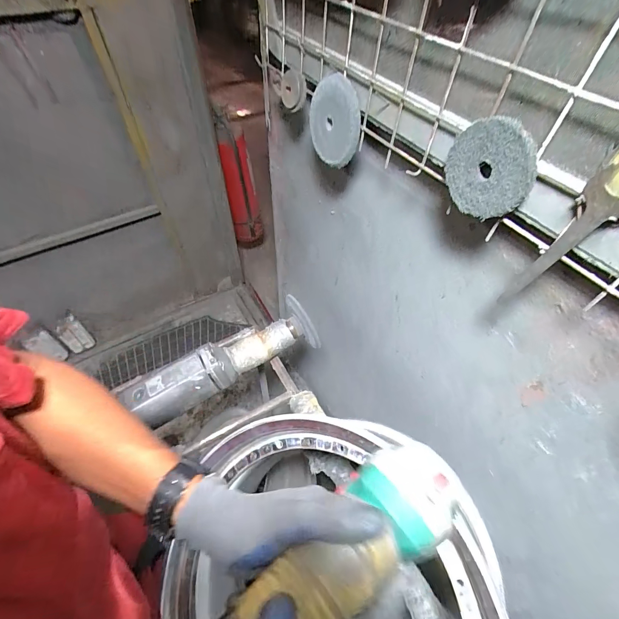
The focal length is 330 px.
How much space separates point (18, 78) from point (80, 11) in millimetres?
252

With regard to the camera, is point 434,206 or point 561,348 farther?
point 434,206

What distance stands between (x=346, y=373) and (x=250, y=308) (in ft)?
2.77

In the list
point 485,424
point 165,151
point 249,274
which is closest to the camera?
point 485,424

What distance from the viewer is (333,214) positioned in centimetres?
67.7

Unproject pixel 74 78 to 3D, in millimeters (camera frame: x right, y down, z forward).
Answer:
(-701, -689, 983)

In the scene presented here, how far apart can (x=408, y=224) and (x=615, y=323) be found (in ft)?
1.03

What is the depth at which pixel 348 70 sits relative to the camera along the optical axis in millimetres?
430

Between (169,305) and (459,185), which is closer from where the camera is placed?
(459,185)

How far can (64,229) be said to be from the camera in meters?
1.07

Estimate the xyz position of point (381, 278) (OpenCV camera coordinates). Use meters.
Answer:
(0.156, -0.067, 0.714)

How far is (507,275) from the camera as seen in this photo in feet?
1.32

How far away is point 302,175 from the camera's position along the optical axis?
0.71 m

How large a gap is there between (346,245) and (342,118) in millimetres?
303

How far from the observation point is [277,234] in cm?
96.4

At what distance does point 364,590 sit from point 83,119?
56.76 inches

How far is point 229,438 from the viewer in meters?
0.46

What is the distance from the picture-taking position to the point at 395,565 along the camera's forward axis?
0.763 feet

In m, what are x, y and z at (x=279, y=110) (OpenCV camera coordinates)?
(-0.060, -0.395, 0.655)

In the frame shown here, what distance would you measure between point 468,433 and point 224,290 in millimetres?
1344

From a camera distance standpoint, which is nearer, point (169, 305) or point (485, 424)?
point (485, 424)

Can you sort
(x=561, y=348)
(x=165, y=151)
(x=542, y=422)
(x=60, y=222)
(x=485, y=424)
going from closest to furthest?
(x=561, y=348) → (x=542, y=422) → (x=485, y=424) → (x=60, y=222) → (x=165, y=151)

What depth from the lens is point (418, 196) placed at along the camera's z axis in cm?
48.6
